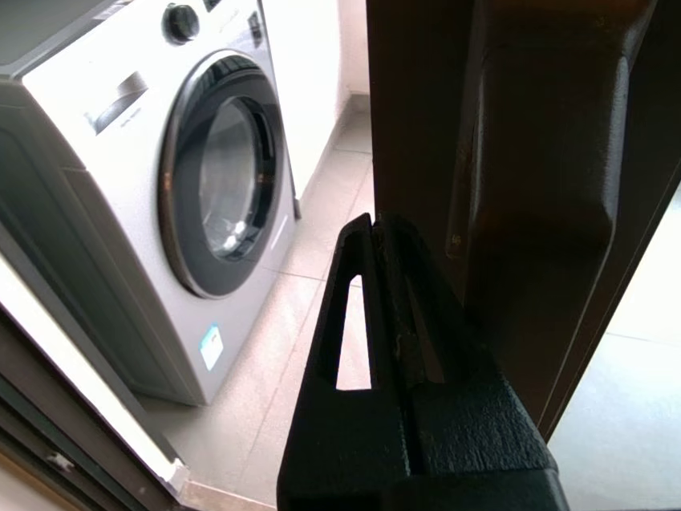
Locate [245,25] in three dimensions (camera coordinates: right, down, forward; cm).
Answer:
(-19.6, -47.5, 104.1)

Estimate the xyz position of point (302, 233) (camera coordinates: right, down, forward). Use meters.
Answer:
(-0.116, -0.066, 1.564)

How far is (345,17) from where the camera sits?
1658 millimetres

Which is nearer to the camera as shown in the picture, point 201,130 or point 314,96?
point 201,130

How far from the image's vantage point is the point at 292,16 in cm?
130.3

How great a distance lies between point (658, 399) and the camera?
3.589ft

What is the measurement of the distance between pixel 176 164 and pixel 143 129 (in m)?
0.089

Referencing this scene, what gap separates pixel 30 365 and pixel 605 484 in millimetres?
1034

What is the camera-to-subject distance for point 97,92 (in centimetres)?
72.5

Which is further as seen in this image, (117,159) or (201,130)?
(201,130)

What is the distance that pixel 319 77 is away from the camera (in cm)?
153.4

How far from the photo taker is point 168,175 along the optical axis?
850 millimetres

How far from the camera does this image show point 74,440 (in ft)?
2.522

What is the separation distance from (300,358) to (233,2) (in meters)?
0.807

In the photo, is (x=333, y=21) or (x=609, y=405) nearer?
(x=609, y=405)

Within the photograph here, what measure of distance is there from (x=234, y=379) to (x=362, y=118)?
1.107m

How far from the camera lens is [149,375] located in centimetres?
113.8
